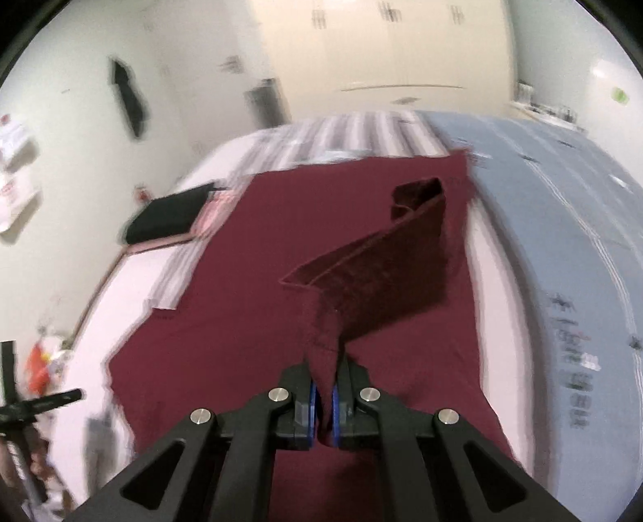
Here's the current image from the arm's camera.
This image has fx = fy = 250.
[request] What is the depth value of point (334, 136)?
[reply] About 29.0 inches.
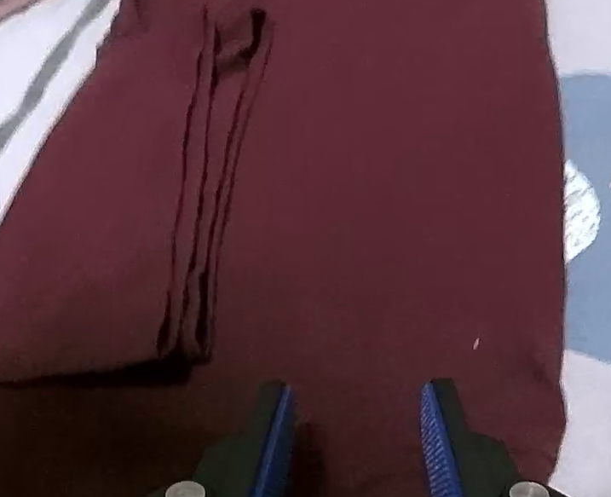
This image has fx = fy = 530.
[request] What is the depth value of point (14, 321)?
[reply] About 8.1 inches.
